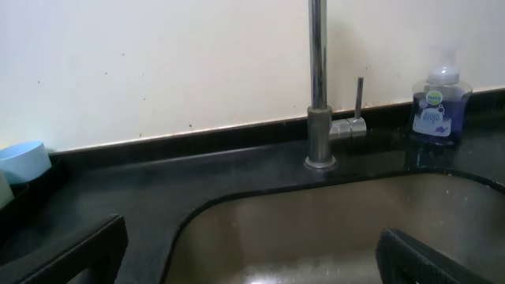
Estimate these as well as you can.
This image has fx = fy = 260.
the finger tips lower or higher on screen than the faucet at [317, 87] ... lower
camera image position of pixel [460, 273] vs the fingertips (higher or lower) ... lower
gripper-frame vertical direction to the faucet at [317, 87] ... down
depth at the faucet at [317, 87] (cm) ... 37.9
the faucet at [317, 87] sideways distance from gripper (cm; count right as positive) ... +9.1
